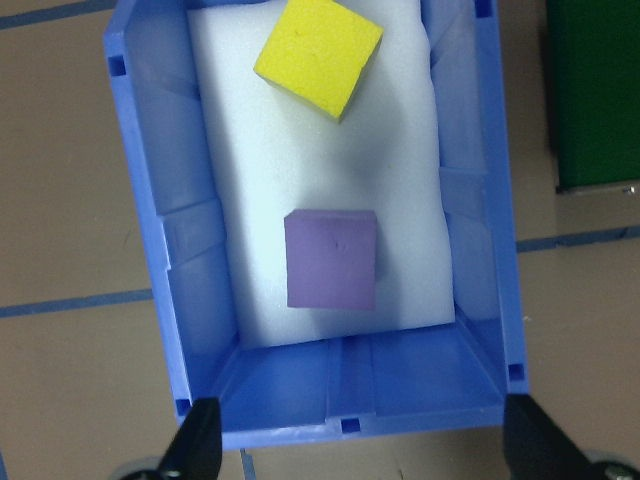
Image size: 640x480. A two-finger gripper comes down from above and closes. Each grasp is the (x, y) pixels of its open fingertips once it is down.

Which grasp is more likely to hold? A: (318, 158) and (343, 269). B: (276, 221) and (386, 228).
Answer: B

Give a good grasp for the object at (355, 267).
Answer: [[276, 256], [386, 257]]

